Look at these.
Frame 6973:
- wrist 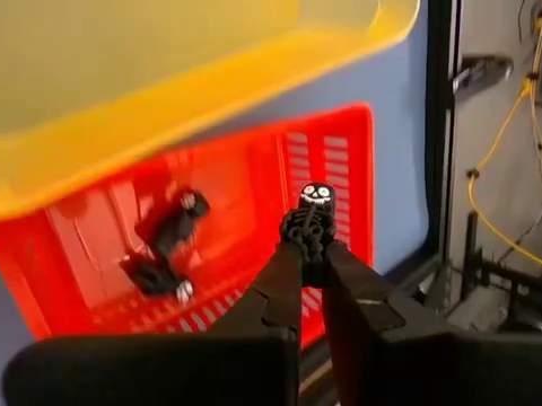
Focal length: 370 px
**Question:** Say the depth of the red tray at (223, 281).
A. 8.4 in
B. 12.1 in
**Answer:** A. 8.4 in

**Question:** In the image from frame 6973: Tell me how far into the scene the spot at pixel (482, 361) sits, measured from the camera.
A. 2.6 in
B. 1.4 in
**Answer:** B. 1.4 in

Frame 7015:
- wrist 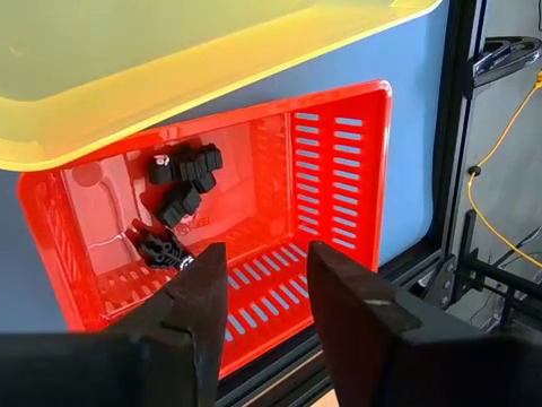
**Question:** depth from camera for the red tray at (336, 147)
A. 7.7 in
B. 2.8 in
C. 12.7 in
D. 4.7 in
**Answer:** A. 7.7 in

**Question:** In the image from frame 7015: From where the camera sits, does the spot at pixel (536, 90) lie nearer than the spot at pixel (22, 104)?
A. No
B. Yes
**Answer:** A. No

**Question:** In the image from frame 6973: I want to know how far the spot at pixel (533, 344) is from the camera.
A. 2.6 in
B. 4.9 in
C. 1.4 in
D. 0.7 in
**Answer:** C. 1.4 in

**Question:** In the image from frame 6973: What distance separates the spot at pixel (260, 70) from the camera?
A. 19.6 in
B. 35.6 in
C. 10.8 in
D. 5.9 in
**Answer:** D. 5.9 in

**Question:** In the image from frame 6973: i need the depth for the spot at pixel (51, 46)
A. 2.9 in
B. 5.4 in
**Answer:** B. 5.4 in

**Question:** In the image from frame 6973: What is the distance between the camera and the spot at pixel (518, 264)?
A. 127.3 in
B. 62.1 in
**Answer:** A. 127.3 in

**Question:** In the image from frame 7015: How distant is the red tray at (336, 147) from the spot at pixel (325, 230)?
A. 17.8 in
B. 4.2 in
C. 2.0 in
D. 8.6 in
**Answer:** C. 2.0 in

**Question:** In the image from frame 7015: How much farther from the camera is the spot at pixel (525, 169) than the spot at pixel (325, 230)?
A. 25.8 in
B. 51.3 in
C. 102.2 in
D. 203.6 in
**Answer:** C. 102.2 in

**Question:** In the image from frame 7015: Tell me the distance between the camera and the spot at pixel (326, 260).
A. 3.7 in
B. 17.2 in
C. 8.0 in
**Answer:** A. 3.7 in

